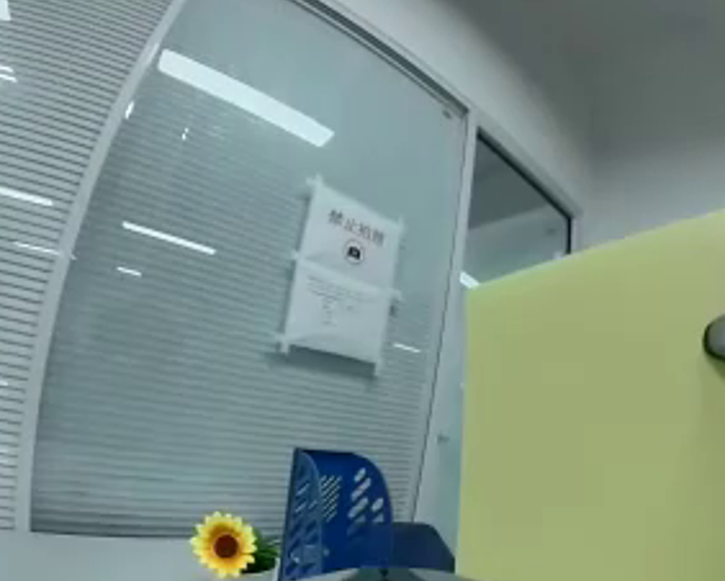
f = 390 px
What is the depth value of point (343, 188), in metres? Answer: 1.160 metres.
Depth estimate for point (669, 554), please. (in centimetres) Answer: 13.8 centimetres.
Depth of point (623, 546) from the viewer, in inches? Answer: 6.1 inches.
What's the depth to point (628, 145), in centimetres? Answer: 211.8 centimetres.
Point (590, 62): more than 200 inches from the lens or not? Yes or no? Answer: No.
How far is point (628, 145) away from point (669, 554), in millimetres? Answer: 2681 millimetres.
